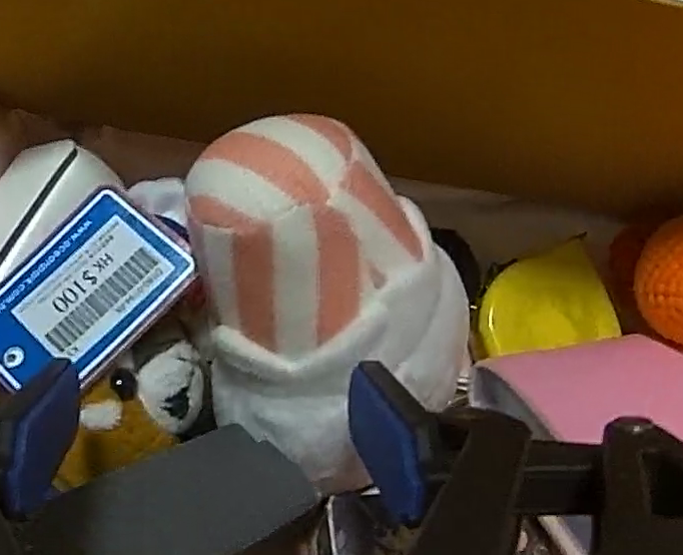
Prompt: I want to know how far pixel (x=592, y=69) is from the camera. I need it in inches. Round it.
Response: It's 7 inches away.

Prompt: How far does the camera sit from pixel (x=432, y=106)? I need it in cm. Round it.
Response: 22 centimeters or so.

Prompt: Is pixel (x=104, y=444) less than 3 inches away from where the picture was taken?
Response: No.

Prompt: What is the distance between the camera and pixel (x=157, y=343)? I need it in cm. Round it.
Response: Looks like 20 centimeters.

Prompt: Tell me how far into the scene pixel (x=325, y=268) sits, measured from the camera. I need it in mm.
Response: 174 millimeters.

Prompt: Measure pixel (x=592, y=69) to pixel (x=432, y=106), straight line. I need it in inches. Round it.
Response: They're about 2 inches apart.

